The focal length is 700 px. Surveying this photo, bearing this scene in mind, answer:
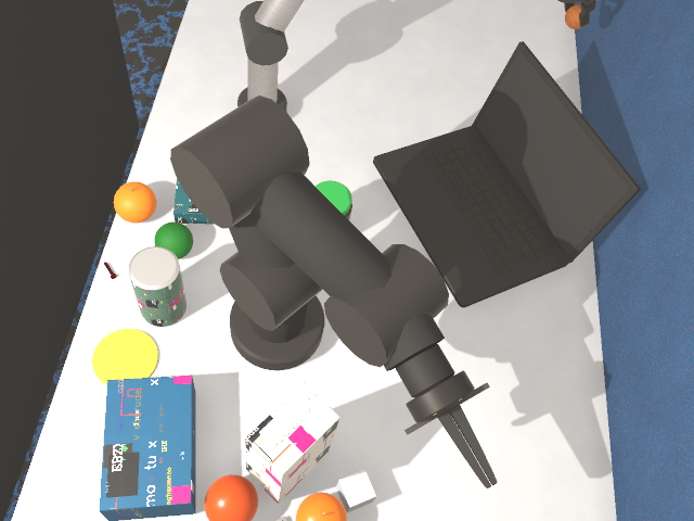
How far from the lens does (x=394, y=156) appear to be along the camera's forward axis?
3.929 ft

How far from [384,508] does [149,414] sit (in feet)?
1.077

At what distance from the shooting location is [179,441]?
85.8 centimetres

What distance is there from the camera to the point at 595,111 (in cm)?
124.8

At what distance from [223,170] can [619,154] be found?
2.294 feet

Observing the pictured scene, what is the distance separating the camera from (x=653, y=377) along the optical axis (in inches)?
35.51

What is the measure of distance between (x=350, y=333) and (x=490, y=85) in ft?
2.308

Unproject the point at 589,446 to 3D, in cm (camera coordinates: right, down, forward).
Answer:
(34.4, 26.4, 98.8)

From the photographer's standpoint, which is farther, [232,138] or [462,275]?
[462,275]

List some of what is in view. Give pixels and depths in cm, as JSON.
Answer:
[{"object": "laptop", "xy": [509, 186], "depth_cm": 119.3}, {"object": "can", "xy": [158, 286], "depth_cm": 90.3}, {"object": "box", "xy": [149, 448], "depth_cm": 85.0}, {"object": "cube", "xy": [356, 490], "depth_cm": 88.4}]

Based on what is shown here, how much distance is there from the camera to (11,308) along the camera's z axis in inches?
59.42

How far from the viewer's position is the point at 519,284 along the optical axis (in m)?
1.107

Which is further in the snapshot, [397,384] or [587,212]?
[587,212]

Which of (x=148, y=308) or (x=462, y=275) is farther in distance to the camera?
(x=462, y=275)

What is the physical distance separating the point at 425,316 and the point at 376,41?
2.383 feet

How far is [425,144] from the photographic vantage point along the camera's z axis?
121.9 cm

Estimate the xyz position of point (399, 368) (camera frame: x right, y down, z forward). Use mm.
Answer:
(62, 127, 816)

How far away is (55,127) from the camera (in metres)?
1.598
